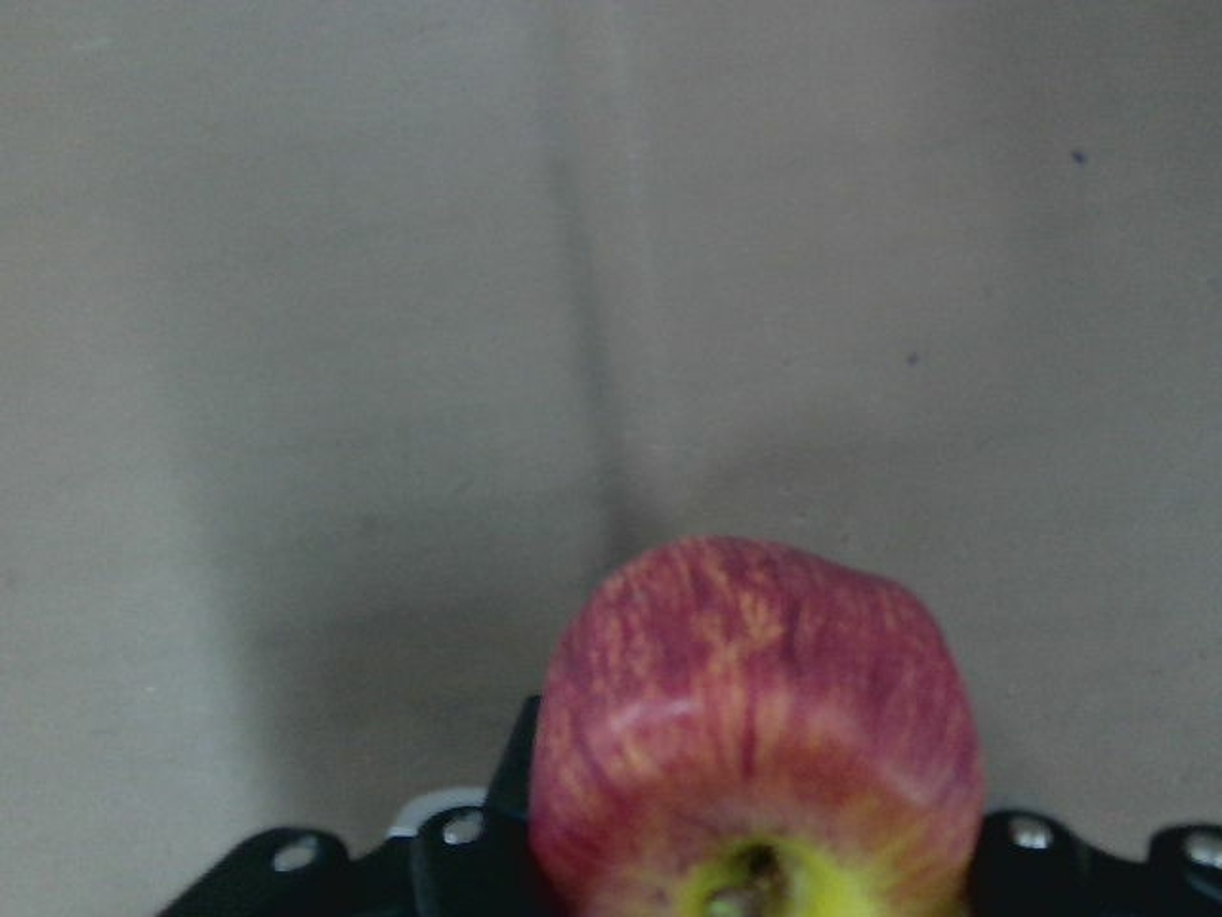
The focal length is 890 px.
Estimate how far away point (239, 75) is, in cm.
14.6
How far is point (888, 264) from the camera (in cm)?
14.7
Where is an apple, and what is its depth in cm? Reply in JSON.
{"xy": [757, 749], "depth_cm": 9.9}
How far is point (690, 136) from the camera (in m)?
0.14
